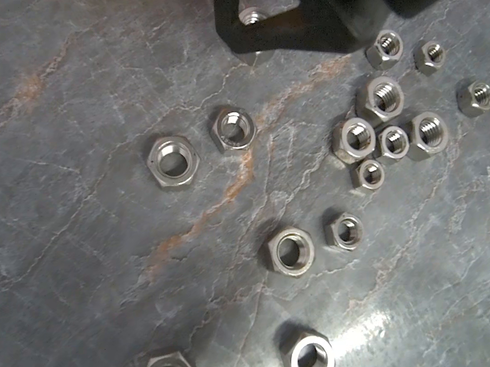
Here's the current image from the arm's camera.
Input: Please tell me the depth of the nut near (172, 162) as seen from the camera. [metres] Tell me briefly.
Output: Estimated at 0.162 m.
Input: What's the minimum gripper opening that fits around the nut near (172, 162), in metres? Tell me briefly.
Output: I'd put it at 0.025 m.
